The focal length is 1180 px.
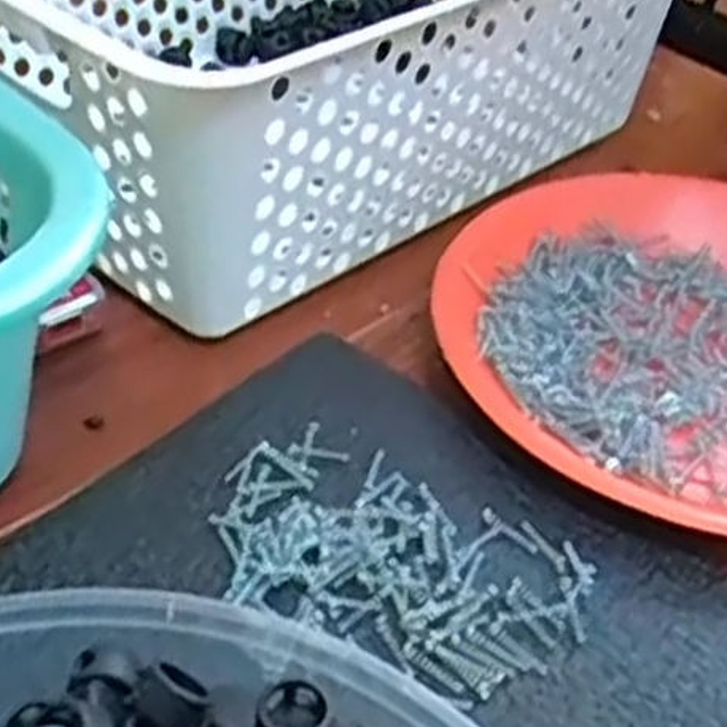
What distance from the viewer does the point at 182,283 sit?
1.334 ft

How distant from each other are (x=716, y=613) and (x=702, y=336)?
12.9cm

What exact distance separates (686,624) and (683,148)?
1.228 meters

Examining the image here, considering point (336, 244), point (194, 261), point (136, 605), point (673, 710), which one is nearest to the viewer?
point (136, 605)

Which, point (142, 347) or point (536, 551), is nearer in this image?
point (536, 551)

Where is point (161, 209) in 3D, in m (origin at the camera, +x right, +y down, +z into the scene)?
(-0.067, -0.051, 0.390)

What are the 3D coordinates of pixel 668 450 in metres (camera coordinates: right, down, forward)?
(0.101, 0.029, 0.395)

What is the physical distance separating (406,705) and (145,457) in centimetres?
13.9

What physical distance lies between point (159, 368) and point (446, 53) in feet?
0.486

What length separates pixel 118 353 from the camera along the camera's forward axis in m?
0.426

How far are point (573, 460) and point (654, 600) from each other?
0.048 meters

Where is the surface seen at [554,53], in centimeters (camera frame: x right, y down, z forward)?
(7.4, -12.1, 46.6)

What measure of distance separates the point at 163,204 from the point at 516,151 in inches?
6.78

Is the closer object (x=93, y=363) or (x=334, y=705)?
(x=334, y=705)

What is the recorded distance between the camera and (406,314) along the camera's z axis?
44.9cm

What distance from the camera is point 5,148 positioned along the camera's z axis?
336 millimetres

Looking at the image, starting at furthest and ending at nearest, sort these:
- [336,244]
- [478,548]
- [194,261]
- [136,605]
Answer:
[336,244] → [194,261] → [478,548] → [136,605]

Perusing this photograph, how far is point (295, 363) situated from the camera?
1.345 ft

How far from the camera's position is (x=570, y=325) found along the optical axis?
0.435 meters

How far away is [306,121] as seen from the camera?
38.2 centimetres

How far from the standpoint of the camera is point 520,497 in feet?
1.210

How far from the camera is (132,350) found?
428 mm
